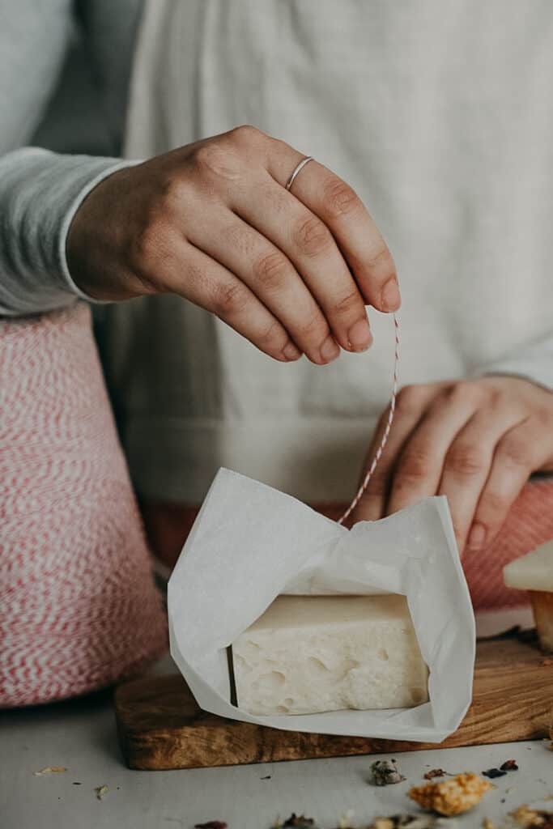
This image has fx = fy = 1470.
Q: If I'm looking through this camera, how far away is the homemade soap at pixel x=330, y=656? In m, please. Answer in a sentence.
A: The homemade soap at pixel x=330, y=656 has a depth from the camera of 0.592 m.
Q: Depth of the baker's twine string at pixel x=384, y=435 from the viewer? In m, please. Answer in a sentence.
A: The estimated depth of the baker's twine string at pixel x=384, y=435 from the camera is 0.639 m.
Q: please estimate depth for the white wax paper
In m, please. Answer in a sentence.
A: Seen from the camera, the white wax paper lies at a depth of 0.611 m.
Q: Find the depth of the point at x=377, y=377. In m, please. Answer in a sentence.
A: The camera sees the point at x=377, y=377 at a depth of 0.796 m.
